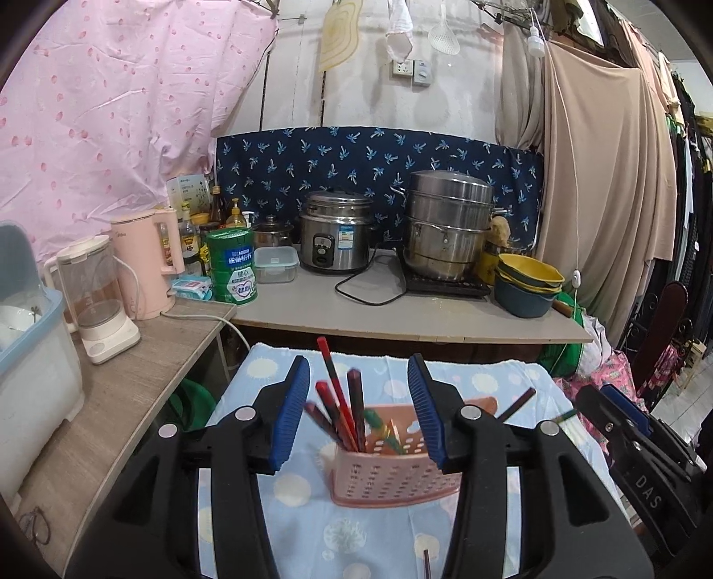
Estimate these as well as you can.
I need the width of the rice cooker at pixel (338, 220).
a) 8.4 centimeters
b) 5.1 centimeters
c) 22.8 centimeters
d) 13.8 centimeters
c
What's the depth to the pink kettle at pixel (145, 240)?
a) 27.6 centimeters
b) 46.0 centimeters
b
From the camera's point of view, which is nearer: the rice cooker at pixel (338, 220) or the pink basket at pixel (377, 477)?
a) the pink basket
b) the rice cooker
a
